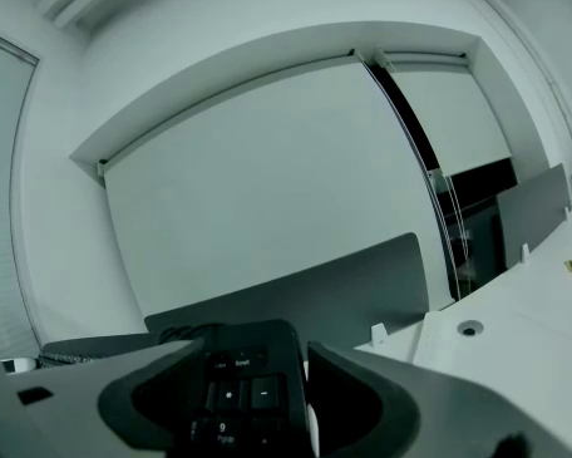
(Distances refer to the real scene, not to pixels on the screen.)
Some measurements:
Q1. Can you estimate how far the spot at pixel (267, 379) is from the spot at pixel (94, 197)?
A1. ~1037 mm

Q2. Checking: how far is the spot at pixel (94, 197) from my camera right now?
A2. About 610 mm from the camera.

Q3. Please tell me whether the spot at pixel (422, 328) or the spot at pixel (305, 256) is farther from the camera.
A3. It's the spot at pixel (305, 256).

